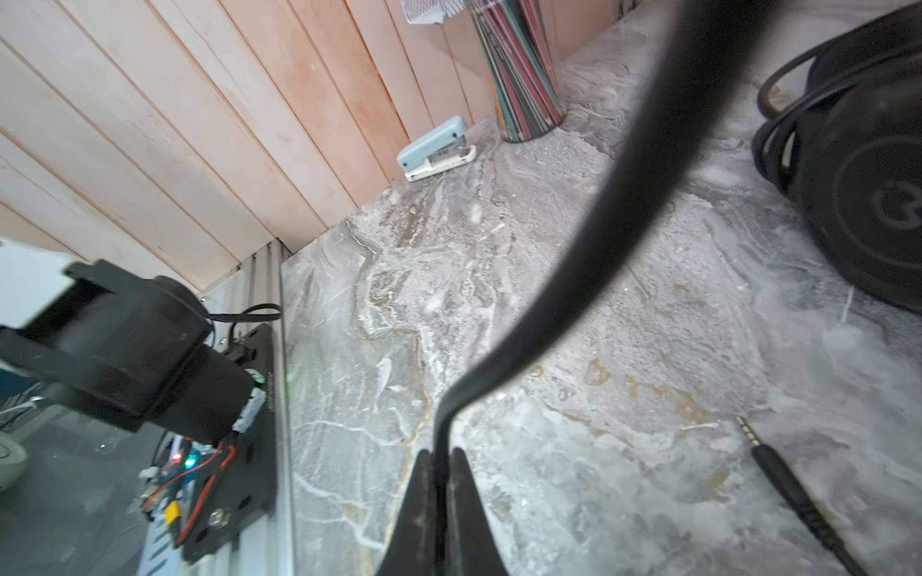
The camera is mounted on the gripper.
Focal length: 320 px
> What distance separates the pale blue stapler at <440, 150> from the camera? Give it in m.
approximately 0.421 m
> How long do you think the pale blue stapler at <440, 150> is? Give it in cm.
approximately 9.2 cm
